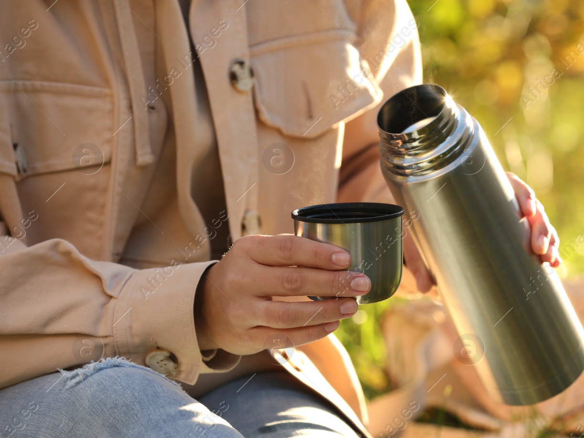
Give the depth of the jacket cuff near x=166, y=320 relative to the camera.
About 27in.
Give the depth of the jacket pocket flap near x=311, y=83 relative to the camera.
About 33in.
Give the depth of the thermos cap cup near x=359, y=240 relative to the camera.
About 25in.
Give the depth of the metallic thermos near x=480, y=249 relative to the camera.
About 30in.
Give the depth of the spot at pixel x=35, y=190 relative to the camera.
About 30in.
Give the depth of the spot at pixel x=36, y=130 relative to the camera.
About 30in.
